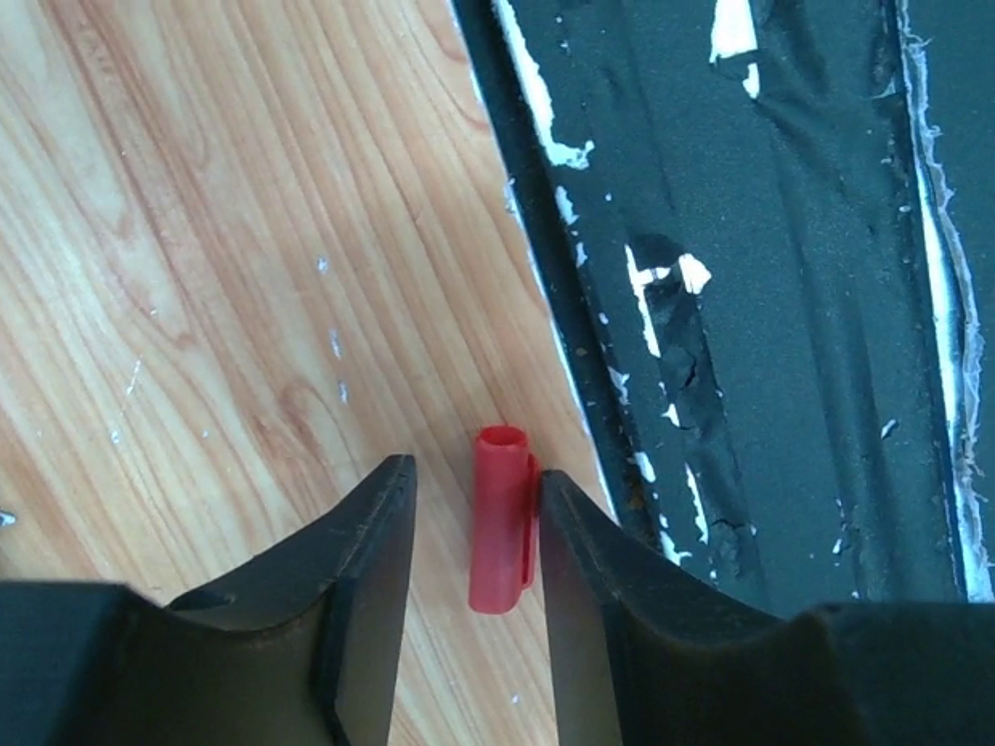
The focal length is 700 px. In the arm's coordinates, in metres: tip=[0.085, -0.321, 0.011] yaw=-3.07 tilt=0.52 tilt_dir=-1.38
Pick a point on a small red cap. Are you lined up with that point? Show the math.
Small red cap: pixel (499, 520)
Where the gripper would land: (474, 478)
Gap right in the image ≈ 0.006 m
Gap up in the image ≈ -0.006 m
Image right, in the arm's axes = (cos(yaw), sin(yaw)) = (cos(-3.07), sin(-3.07)) = (-0.997, -0.072)
Image up, in the arm's axes = (-sin(yaw), cos(yaw)) = (0.072, -0.997)
Move = gap right · image right + gap up · image up = 0.006 · (-0.997, -0.072) + (-0.006) · (0.072, -0.997) = (-0.006, 0.006) m
Target = tip + move = (0.085, -0.321) + (-0.006, 0.006) = (0.079, -0.315) m
Length of the move = √((-0.006)² + 0.006²) = 0.008 m
Lined up (within 0.02 m)? 0.008 < 0.02, so yes
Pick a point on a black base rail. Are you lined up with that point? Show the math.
Black base rail: pixel (780, 289)
Where the gripper would land: (474, 478)
Gap right in the image ≈ 0.058 m
Gap up in the image ≈ 0.043 m
Image right, in the arm's axes = (cos(yaw), sin(yaw)) = (cos(-3.07), sin(-3.07)) = (-0.997, -0.072)
Image up, in the arm's axes = (-sin(yaw), cos(yaw)) = (0.072, -0.997)
Move = gap right · image right + gap up · image up = 0.058 · (-0.997, -0.072) + 0.043 · (0.072, -0.997) = (-0.055, -0.047) m
Target = tip + move = (0.085, -0.321) + (-0.055, -0.047) = (0.030, -0.368) m
Length of the move = √((-0.055)² + (-0.047)²) = 0.072 m
Lined up (within 0.02 m)? 0.072 ≥ 0.02, so no
